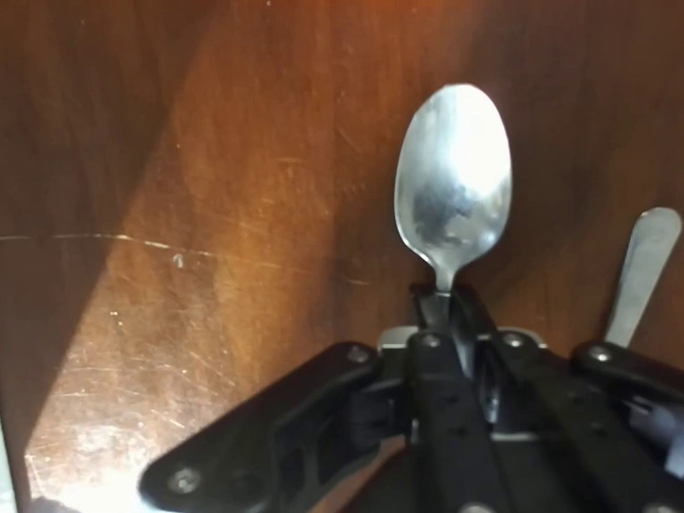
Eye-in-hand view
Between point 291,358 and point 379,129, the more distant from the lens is point 291,358.
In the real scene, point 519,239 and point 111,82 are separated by 135 mm, point to point.
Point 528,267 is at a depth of 168 mm.
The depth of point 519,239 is 165 mm.
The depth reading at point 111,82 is 160 mm.
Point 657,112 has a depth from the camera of 151 mm.
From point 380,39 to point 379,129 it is 25 mm.
